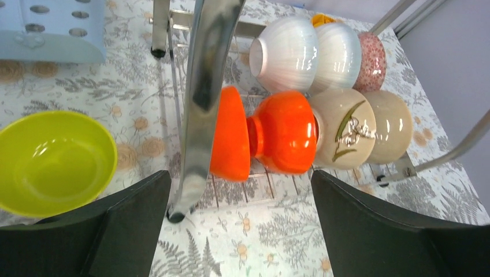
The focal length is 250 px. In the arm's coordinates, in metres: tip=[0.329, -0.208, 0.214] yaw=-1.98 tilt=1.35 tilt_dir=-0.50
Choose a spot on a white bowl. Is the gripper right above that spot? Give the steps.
White bowl: at (285, 46)
Where the gripper would land: (186, 220)
Offset right in the image ≈ 0.083 m
Offset up in the image ≈ 0.204 m
Image right, in the arm's axes = (cos(yaw), sin(yaw)) = (cos(-1.98), sin(-1.98)) = (-0.398, -0.917)
Image up, in the arm's axes = (-sin(yaw), cos(yaw)) = (0.917, -0.398)
Move = offset right · image right + offset up · image up = 0.083 · (-0.398, -0.917) + 0.204 · (0.917, -0.398) = (0.154, -0.157) m
Goal = tip + move = (0.329, -0.208) + (0.154, -0.157) = (0.483, -0.365) m
Distance to move = √(0.154² + (-0.157)²) = 0.220 m
Lined up (within 0.02 m)? 0.220 ≥ 0.02, so no
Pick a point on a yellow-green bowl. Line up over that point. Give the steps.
Yellow-green bowl: at (58, 150)
Where the gripper would land: (186, 220)
Offset right in the image ≈ -0.158 m
Offset up in the image ≈ 0.067 m
Image right, in the arm's axes = (cos(yaw), sin(yaw)) = (cos(-1.98), sin(-1.98)) = (-0.398, -0.917)
Image up, in the arm's axes = (-sin(yaw), cos(yaw)) = (0.917, -0.398)
Move = offset right · image right + offset up · image up = -0.158 · (-0.398, -0.917) + 0.067 · (0.917, -0.398) = (0.124, 0.118) m
Goal = tip + move = (0.329, -0.208) + (0.124, 0.118) = (0.453, -0.090) m
Distance to move = √(0.124² + 0.118²) = 0.171 m
Lined up before moving (within 0.02 m)? 0.171 ≥ 0.02, so no
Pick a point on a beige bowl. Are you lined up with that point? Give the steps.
Beige bowl: at (392, 112)
Where the gripper would land: (186, 220)
Offset right in the image ≈ 0.230 m
Offset up in the image ≈ 0.128 m
Image right, in the arm's axes = (cos(yaw), sin(yaw)) = (cos(-1.98), sin(-1.98)) = (-0.398, -0.917)
Image up, in the arm's axes = (-sin(yaw), cos(yaw)) = (0.917, -0.398)
Move = offset right · image right + offset up · image up = 0.230 · (-0.398, -0.917) + 0.128 · (0.917, -0.398) = (0.026, -0.262) m
Goal = tip + move = (0.329, -0.208) + (0.026, -0.262) = (0.355, -0.470) m
Distance to move = √(0.026² + (-0.262)²) = 0.263 m
Lined up (within 0.02 m)? 0.263 ≥ 0.02, so no
